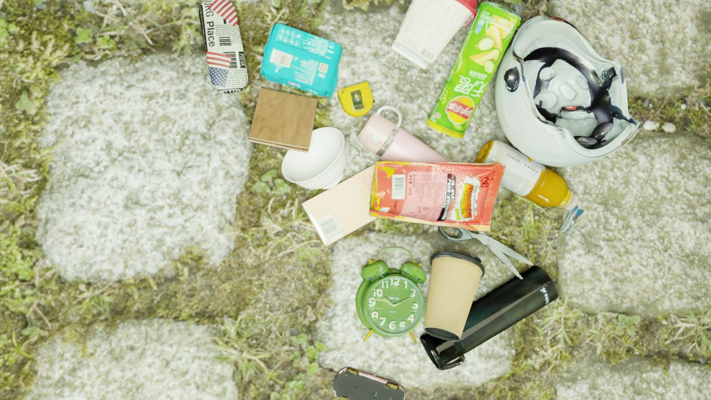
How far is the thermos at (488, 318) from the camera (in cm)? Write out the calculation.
Opposite edges: (429, 357), (551, 278)
Actual size parallel to the image plane ~ 25.2 cm
Size in the image = sqrt((551 - 429)**2 + (357 - 278)**2) = 145 px
Focal length ~ 510 px
Distance from the camera = focal length * actual size / size in the image = 510 * 25.2 / 145 = 88.6 cm
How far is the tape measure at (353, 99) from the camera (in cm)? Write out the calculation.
Opposite edges: (341, 105), (372, 95)
Actual size parallel to the image plane ~ 5.8 cm
Size in the image = sqrt((372 - 341)**2 + (105 - 95)**2) = 33 px
Distance from the camera = focal length * actual size / size in the image = 510 * 5.8 / 33 = 89.6 cm
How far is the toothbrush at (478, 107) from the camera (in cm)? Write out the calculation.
Opposite edges: (478, 31), (475, 111)
Actual size parallel to the image plane ~ 14.7 cm
Size in the image = sqrt((478 - 475)**2 + (111 - 31)**2) = 80 px
Distance from the camera = focal length * actual size / size in the image = 510 * 14.7 / 80 = 93.7 cm
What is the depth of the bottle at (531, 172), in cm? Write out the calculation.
Opposite edges: (480, 150), (575, 206)
Actual size parallel to the image plane ~ 19.6 cm
Size in the image = sqrt((575 - 480)**2 + (206 - 150)**2) = 110 px
Distance from the camera = focal length * actual size / size in the image = 510 * 19.6 / 110 = 90.9 cm
